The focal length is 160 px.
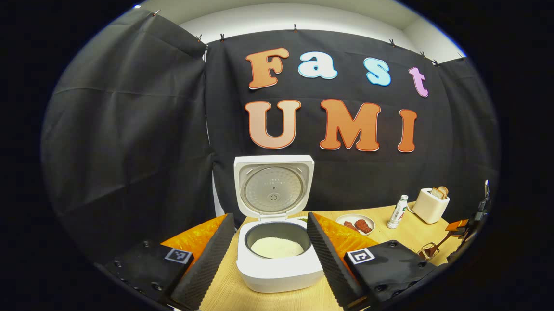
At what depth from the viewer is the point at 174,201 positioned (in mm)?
640

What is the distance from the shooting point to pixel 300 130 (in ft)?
2.868

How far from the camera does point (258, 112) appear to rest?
91.0 centimetres

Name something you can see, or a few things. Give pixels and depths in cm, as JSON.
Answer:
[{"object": "rice cooker", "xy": [277, 262], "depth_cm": 28.7}]

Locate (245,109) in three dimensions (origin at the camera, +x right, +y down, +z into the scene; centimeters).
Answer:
(-20.0, -33.3, 93.3)

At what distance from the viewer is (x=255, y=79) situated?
0.864 meters

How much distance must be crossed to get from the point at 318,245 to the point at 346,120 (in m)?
0.844

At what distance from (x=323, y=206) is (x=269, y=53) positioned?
1.200m

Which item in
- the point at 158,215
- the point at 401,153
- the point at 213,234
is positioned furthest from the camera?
the point at 401,153

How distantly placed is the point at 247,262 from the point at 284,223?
224 millimetres

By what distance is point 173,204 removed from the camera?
0.623m

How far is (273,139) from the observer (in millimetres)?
924

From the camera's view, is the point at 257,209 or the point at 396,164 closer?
the point at 257,209

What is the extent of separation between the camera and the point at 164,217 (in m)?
0.542

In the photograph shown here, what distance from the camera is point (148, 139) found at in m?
0.487

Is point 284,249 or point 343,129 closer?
point 284,249

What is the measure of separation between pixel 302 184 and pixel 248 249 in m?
0.283

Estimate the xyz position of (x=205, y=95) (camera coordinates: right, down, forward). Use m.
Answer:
(-0.502, -0.481, 0.923)
